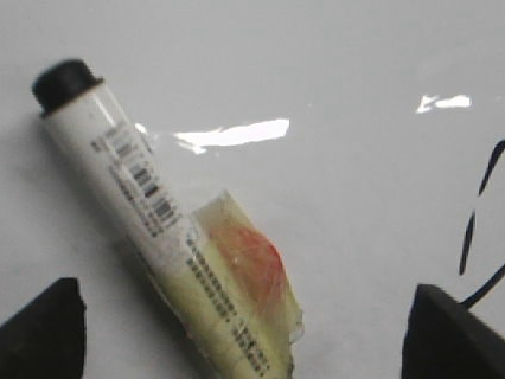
Report fingertip-to-marker @ x=191, y=269 range.
Answer:
0.022 metres
